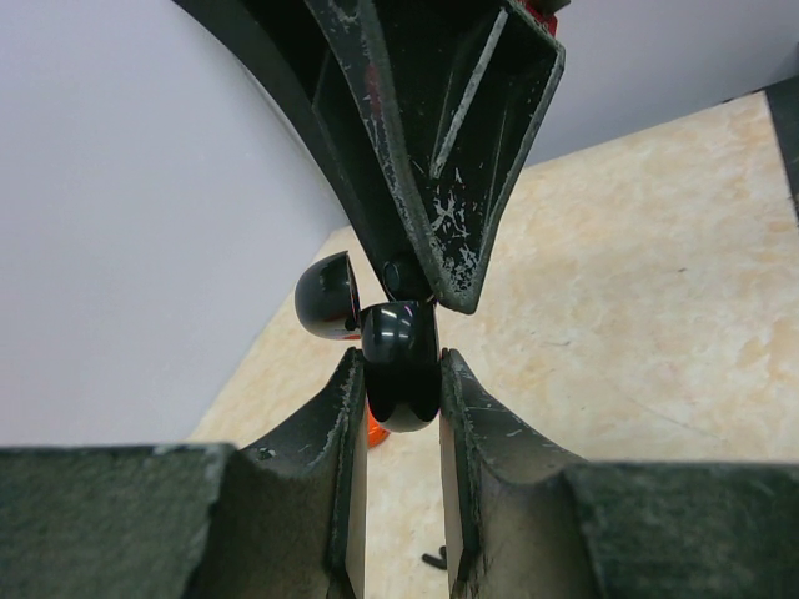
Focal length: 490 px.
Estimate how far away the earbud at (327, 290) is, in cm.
13.3
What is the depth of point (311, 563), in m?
0.065
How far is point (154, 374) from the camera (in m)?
0.662
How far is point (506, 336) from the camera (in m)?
0.486
